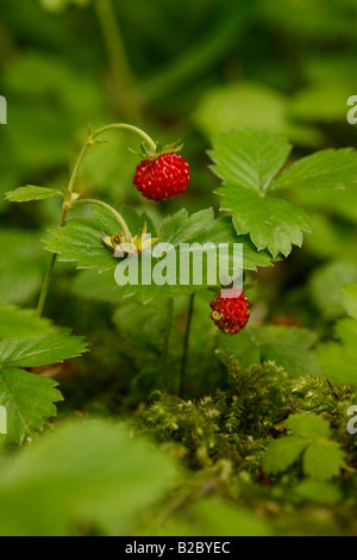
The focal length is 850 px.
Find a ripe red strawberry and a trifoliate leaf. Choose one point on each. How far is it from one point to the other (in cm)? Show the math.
Ripe red strawberry: pixel (162, 176), depth ≈ 18.1 cm
Trifoliate leaf: pixel (170, 232), depth ≈ 18.8 cm
Offset across the image ≈ 1.2 cm
Depth offset = 18.8 - 18.1 = 0.7 cm
Distance = sqrt(offset across the image^2 + depth offset^2) = sqrt(1.2^2 + 0.7^2) = 1.4 cm
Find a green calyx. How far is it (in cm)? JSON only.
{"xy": [158, 150], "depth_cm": 18.4}
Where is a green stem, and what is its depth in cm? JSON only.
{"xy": [73, 199], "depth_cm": 18.9}
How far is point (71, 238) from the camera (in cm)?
18.3
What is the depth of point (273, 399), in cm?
19.2
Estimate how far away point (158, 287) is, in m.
0.176
